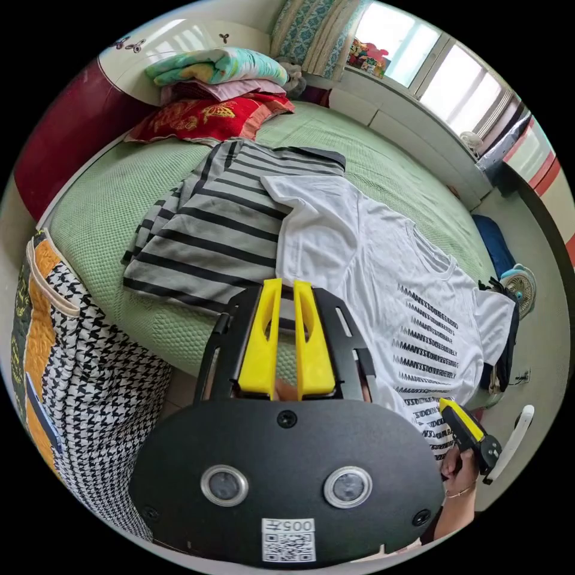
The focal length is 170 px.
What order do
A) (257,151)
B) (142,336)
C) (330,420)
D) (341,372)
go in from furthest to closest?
(257,151), (142,336), (341,372), (330,420)

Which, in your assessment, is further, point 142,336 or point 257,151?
point 257,151

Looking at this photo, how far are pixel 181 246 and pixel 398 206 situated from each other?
57.9 cm

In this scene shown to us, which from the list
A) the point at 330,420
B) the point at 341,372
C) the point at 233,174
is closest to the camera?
the point at 330,420

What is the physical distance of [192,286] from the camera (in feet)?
0.69

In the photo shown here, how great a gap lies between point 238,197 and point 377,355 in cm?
35.0

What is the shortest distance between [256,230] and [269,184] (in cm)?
10.4

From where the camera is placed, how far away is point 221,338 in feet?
0.26

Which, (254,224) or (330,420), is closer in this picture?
(330,420)

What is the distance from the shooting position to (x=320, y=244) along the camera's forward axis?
10.30 inches

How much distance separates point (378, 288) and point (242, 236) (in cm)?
26.1

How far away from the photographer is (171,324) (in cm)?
20.8

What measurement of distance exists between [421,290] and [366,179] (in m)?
0.37

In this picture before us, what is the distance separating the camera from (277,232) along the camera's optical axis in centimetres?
25.1

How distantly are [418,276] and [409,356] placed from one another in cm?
20.0

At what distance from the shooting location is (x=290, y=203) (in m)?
0.26

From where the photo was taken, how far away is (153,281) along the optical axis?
0.624 ft

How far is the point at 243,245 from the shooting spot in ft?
0.76

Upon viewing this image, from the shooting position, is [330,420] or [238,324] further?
[238,324]

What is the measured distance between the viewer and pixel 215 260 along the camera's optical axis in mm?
221

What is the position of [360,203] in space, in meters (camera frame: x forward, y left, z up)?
(0.337, -0.163, 0.199)

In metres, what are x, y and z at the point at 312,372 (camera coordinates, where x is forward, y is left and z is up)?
(0.067, -0.010, -0.035)

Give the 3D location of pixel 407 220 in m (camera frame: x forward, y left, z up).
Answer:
(0.399, -0.346, 0.204)
